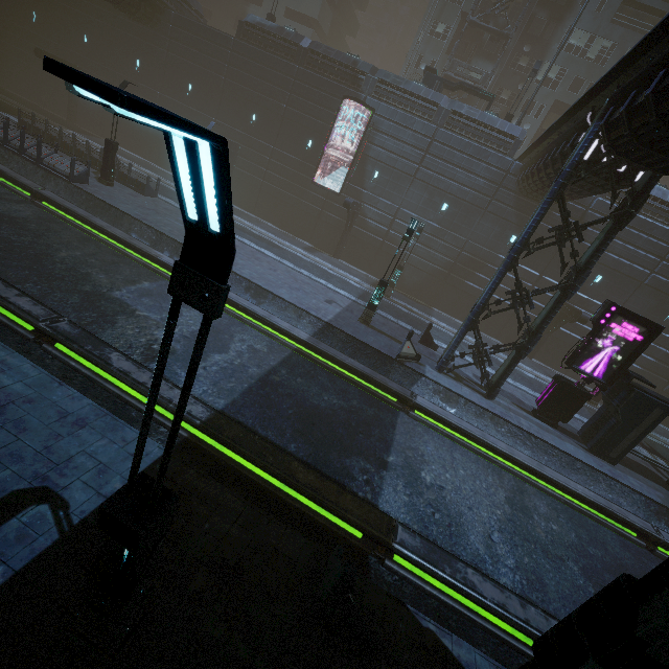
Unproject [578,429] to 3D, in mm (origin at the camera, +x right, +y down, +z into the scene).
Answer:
(12587, 4879, 17250)

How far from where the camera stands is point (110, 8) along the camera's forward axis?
1145 inches

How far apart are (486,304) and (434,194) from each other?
46.7 ft

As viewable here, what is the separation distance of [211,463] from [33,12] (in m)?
47.8

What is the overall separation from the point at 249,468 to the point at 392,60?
78087mm

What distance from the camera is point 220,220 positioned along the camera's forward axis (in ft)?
6.12

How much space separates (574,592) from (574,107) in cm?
1736

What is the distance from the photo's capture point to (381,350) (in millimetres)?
15367

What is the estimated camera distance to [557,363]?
27.0 m

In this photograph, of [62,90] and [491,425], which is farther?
[62,90]

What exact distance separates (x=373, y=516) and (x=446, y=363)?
9.63 metres

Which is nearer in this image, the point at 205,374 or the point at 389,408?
the point at 205,374

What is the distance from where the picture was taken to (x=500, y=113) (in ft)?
114

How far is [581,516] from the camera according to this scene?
40.9ft

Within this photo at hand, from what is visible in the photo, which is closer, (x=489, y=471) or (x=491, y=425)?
(x=489, y=471)

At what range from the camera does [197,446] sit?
8.06 m

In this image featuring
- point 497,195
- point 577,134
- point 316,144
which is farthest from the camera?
point 316,144

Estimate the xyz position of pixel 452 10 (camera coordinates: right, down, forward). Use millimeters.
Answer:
(11777, -32401, 33500)

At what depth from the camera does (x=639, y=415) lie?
14141mm

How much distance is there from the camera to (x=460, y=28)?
1373 inches

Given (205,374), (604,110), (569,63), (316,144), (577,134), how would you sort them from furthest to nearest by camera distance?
(569,63)
(316,144)
(577,134)
(604,110)
(205,374)

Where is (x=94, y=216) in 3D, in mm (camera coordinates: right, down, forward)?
(-11441, -5609, 15953)

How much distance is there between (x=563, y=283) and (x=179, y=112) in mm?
33547
